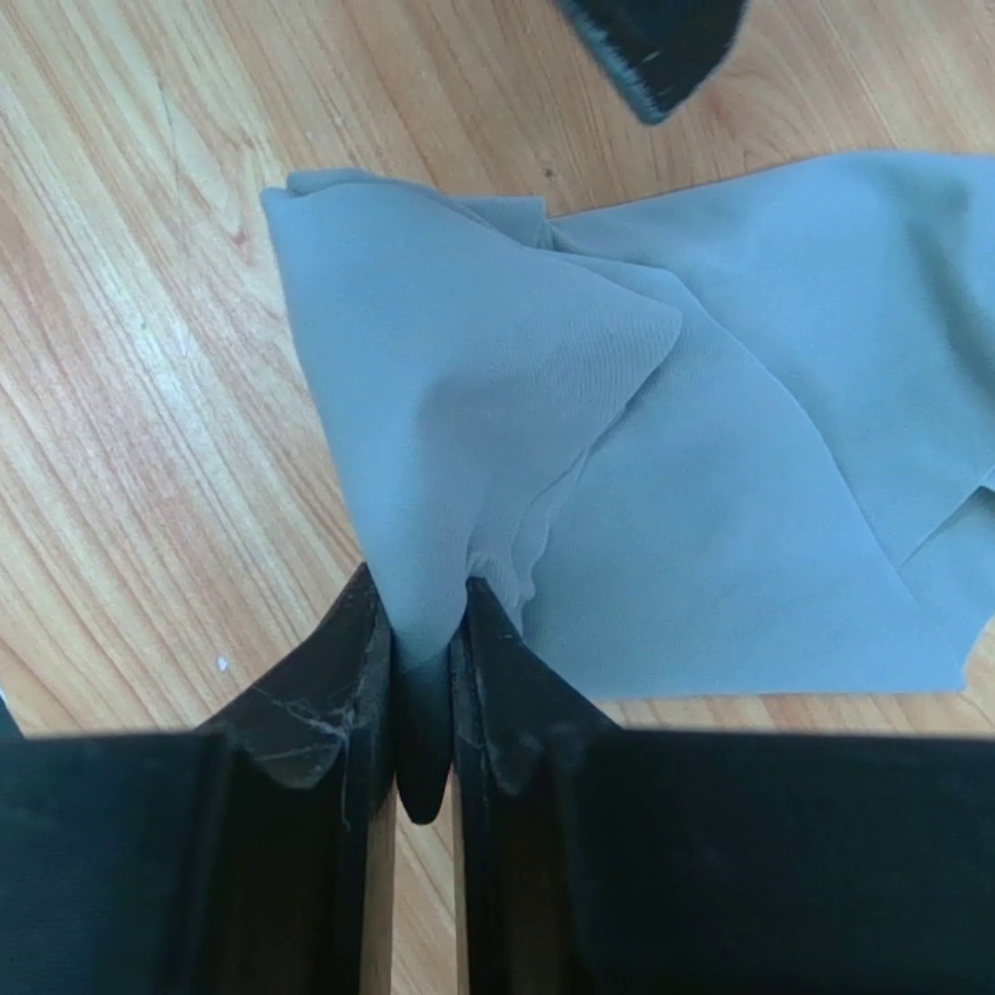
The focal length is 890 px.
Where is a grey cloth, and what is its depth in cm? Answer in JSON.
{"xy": [675, 398], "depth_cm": 16.3}
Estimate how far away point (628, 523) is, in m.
0.17
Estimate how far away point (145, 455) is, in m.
0.17
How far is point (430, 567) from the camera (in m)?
0.12
